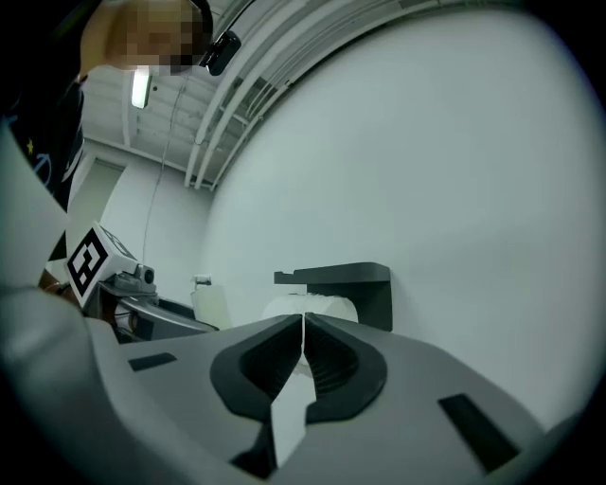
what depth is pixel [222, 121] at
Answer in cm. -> About 100.8 centimeters.
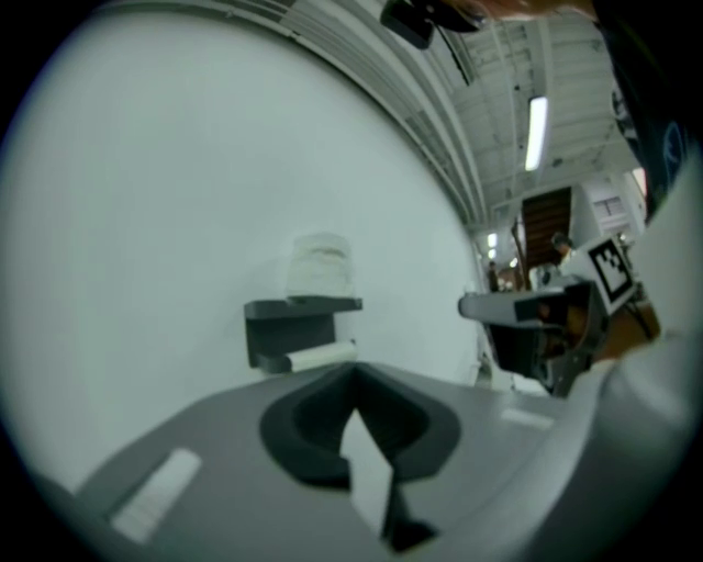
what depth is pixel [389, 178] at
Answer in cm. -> About 68.2 centimeters.
